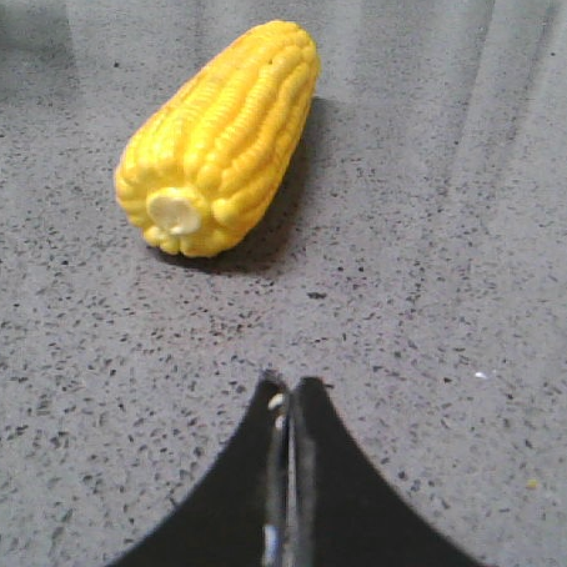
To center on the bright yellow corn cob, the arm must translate left.
